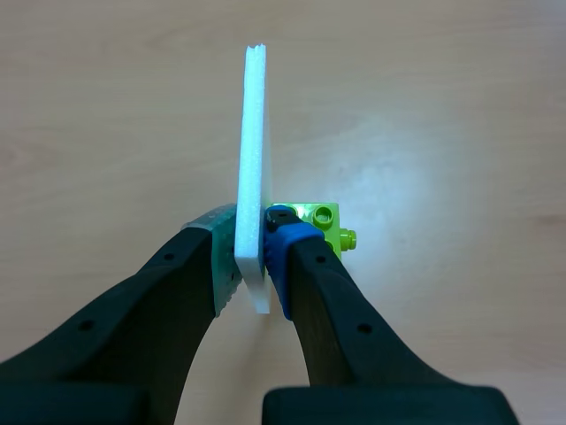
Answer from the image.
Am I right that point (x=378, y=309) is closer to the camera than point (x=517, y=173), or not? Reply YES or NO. YES
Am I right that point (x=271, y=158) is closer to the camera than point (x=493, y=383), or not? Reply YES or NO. NO
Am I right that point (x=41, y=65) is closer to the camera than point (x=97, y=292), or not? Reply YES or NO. NO
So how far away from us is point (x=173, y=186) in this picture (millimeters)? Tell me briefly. 228 millimetres, roughly.
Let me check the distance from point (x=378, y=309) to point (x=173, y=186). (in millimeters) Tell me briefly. About 149 millimetres apart.
